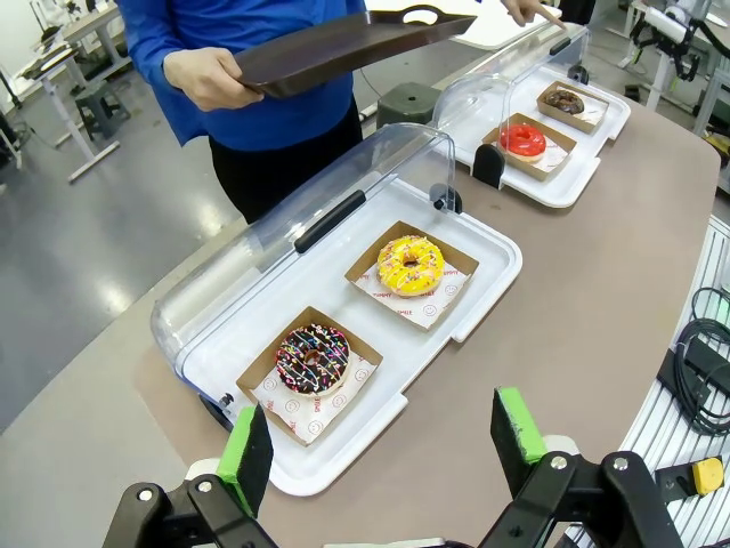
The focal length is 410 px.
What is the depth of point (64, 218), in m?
2.244
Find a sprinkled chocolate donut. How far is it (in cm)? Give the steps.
Position in the image: (313, 356)
Edge pixels: (276, 360), (348, 360)
Apparent span = 348 - 276 = 72 px
Real span ≈ 9.1 cm
Depth = focal length * real span / apparent span = 410 * 9.1 / 72 = 51.8 cm
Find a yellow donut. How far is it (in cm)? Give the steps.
Position in the image: (408, 263)
Edge pixels: (379, 276), (441, 255)
Apparent span = sqrt((441 - 379)^2 + (276 - 255)^2) = 65 px
Real span ≈ 9.3 cm
Depth = focal length * real span / apparent span = 410 * 9.3 / 65 = 58.7 cm
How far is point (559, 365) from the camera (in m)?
0.494
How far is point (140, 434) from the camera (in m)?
1.368
